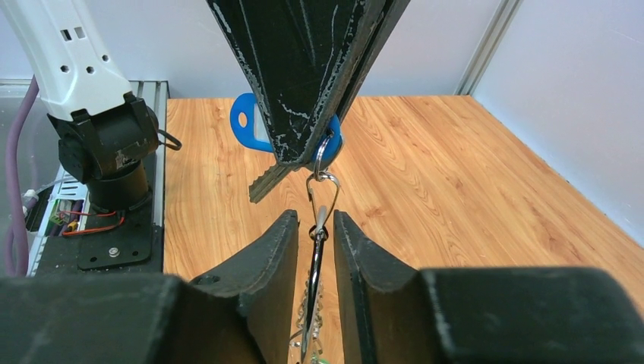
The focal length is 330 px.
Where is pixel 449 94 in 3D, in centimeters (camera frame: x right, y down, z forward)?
(35.0, -23.0, 87.1)

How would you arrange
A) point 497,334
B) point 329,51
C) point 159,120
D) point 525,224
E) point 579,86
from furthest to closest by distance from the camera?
point 579,86 > point 159,120 > point 525,224 > point 329,51 > point 497,334

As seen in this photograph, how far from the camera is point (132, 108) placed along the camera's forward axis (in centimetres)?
32.1

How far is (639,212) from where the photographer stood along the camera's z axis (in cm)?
54.1

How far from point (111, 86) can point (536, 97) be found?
76.9 cm

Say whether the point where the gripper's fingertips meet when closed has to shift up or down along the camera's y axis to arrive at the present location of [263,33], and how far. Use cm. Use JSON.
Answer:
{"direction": "up", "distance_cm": 6.3}

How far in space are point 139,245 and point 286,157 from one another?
32.9cm

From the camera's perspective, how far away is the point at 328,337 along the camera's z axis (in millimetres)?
338

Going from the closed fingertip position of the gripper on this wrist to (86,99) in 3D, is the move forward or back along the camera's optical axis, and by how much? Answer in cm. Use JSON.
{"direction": "forward", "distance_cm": 13.9}

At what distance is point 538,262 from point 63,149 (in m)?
0.599

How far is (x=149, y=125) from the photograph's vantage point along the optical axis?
0.337 meters

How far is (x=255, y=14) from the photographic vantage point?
9.8 centimetres

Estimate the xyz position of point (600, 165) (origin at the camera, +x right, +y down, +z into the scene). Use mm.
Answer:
(512, -26, 586)

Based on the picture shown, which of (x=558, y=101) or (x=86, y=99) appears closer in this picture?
(x=86, y=99)

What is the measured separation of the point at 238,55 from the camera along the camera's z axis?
104mm

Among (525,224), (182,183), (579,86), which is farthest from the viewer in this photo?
(579,86)

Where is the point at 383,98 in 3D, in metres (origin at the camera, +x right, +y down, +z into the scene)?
(0.146, -0.186, 0.736)

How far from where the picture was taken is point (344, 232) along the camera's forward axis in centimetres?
11.2

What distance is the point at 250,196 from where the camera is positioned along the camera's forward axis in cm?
13.8

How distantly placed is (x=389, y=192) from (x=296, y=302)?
0.235 m

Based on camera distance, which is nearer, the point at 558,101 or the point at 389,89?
the point at 558,101

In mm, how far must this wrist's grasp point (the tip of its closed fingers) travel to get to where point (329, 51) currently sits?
78

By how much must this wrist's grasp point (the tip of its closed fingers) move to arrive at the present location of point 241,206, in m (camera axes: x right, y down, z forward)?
(-0.099, 0.018, 0.296)

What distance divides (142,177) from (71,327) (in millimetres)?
403

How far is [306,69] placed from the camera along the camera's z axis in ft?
0.327

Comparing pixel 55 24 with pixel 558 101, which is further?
pixel 558 101

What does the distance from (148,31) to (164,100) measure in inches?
4.72
